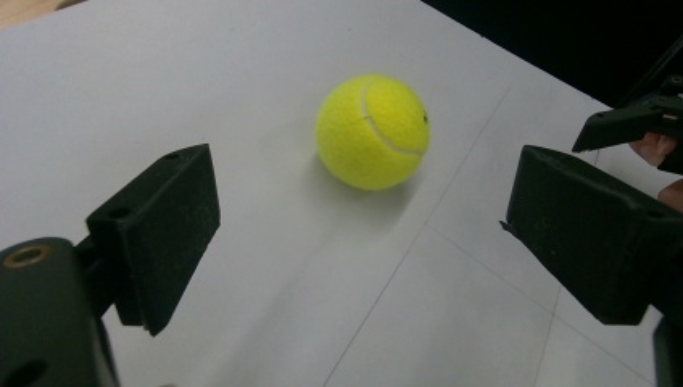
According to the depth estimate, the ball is 17.8 centimetres from the camera.
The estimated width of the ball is 6.1 centimetres.
